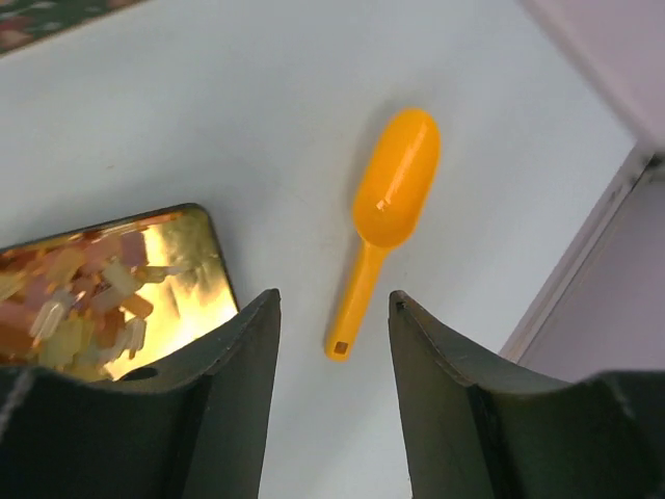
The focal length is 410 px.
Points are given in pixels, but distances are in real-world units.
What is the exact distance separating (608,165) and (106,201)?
1.791 ft

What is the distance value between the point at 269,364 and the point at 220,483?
1.87 inches

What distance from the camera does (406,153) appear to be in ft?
1.156

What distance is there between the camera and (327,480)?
403 millimetres

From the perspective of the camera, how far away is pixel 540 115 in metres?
0.452

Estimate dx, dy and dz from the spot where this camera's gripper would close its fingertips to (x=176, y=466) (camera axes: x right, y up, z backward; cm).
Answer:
(-2.3, -1.7, 8.8)

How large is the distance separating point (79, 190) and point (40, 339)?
118mm

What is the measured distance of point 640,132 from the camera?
0.487 meters

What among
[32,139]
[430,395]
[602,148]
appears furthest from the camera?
[602,148]

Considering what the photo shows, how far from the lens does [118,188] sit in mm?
334

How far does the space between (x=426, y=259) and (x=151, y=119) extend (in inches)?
11.31

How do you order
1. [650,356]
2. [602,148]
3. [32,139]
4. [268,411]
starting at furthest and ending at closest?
[602,148] → [650,356] → [32,139] → [268,411]

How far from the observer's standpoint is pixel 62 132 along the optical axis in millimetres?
321

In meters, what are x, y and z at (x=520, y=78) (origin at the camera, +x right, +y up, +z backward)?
(0.204, 0.184, -0.441)

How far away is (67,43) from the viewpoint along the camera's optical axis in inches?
12.53

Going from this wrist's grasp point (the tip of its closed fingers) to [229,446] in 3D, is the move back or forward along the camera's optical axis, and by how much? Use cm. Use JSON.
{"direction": "back", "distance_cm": 6.8}

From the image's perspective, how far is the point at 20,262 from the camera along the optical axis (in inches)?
11.09

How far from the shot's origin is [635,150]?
0.507 meters

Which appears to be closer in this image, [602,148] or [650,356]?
[650,356]

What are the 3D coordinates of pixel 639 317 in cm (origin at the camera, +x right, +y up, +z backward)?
(32.4, -7.5, -42.2)

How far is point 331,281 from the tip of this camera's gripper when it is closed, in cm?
24.2

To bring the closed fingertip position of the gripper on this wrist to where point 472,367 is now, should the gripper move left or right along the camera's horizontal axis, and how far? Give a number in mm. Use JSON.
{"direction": "right", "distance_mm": 28}

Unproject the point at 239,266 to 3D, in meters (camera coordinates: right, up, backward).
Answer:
(-0.085, -0.017, -0.365)

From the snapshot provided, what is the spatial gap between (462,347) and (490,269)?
38.1 centimetres

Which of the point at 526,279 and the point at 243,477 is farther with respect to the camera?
the point at 526,279

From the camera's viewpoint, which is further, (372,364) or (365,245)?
(372,364)

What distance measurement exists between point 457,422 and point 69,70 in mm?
382
